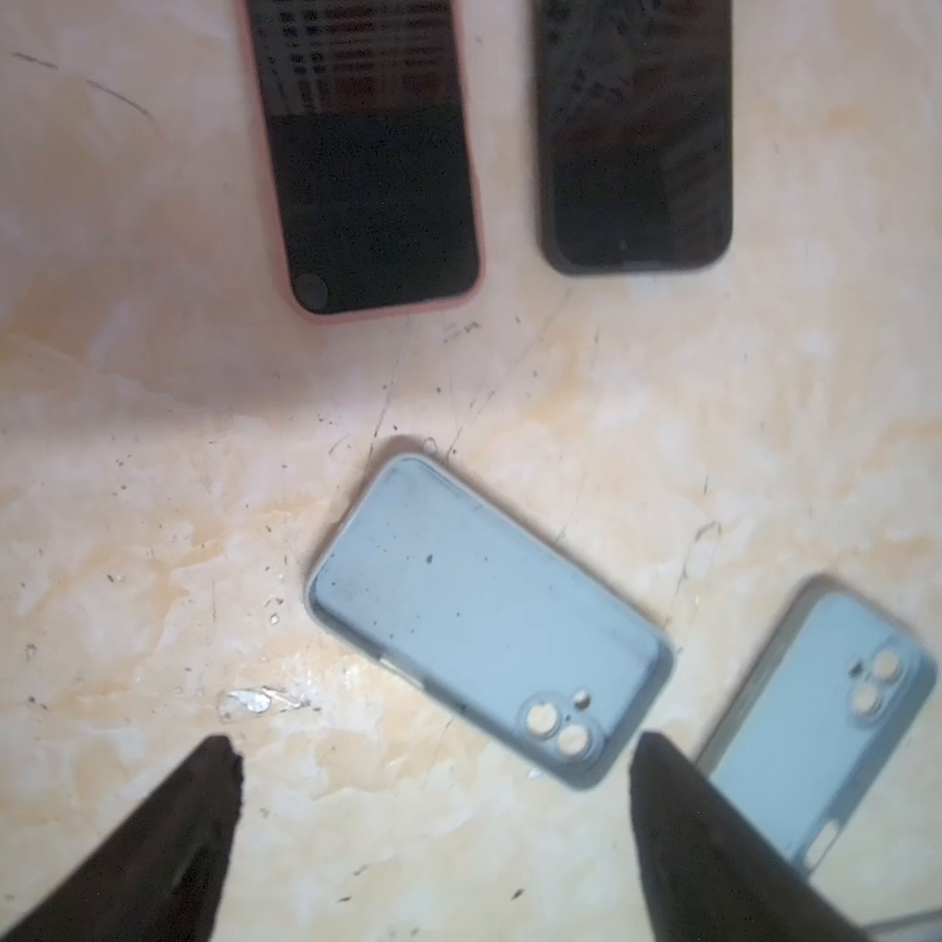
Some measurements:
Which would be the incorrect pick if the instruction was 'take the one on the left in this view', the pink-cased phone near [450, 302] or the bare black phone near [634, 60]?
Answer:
the bare black phone
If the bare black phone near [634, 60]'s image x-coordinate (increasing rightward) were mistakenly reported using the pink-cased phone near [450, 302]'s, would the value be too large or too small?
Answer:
too small
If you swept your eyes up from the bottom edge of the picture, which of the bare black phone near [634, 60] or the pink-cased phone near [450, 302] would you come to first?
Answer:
the pink-cased phone
